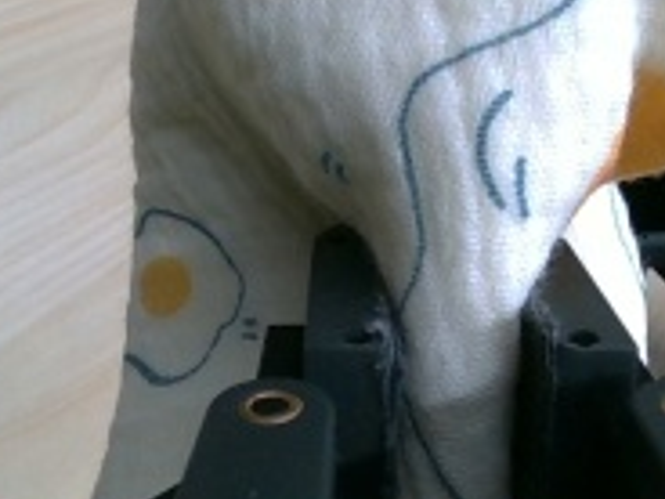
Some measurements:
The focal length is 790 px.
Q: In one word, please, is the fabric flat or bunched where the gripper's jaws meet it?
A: Bunched
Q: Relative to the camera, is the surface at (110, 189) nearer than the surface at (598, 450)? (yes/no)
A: No.
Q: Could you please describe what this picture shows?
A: A black gripper is holding a bunched-up piece of pale fabric printed with blue lines and orange-yellow shapes, above a light wood-grain surface.
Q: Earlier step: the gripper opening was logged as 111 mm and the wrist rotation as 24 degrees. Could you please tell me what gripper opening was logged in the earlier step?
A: 111 mm
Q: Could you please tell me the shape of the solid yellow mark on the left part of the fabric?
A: The yellow mark is roughly round.
